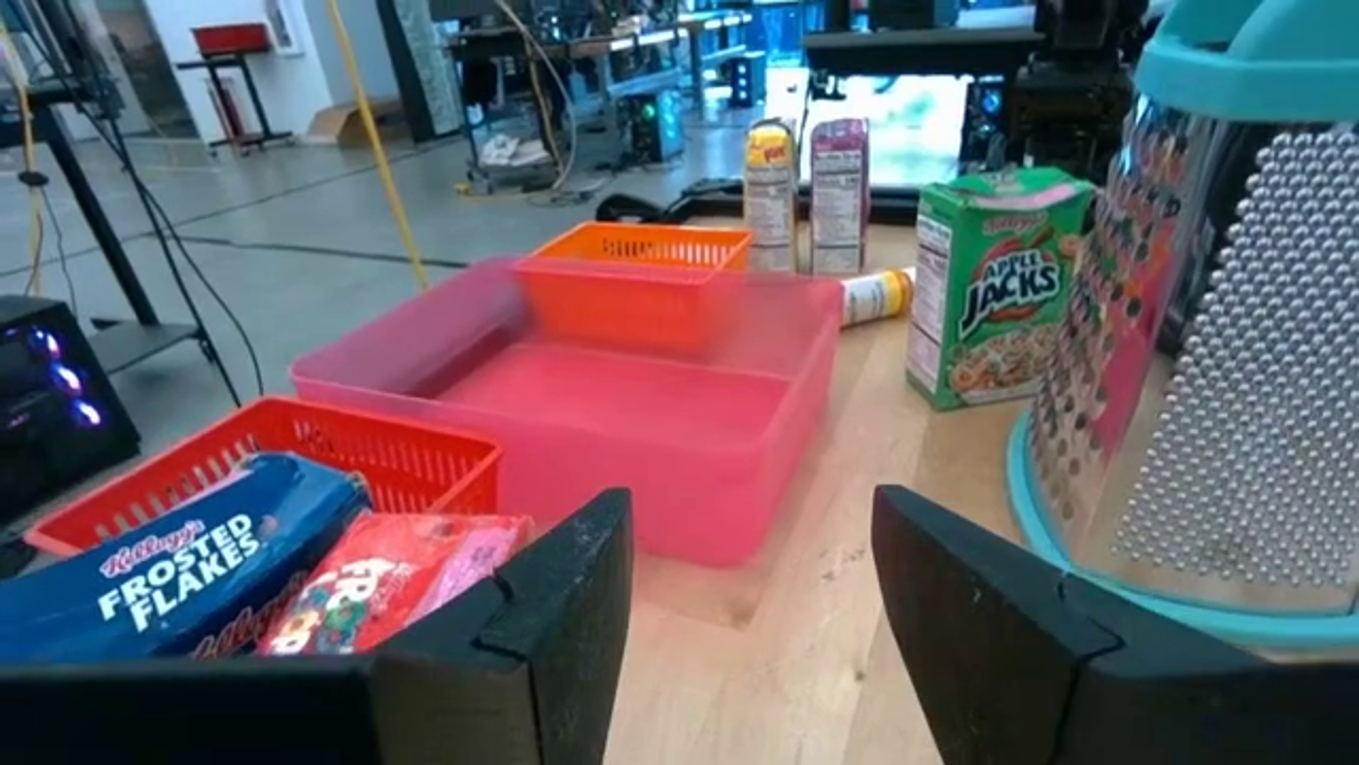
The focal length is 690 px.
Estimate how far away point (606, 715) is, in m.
0.09
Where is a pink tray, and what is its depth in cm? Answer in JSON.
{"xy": [536, 389], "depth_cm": 44.3}
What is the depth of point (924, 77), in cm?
106.8
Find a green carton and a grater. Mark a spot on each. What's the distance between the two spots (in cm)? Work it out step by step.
Green carton: at (999, 226), depth: about 33.8 cm
Grater: at (1185, 447), depth: about 22.7 cm
Gap in the image plane: about 10.0 cm
Depth gap = 33.8 - 22.7 = 11.1 cm
Distance = sqrt(gap in the image plane^2 + depth gap^2) = sqrt(10.0^2 + 11.1^2) = 14.9 cm
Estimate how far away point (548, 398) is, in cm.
43.4
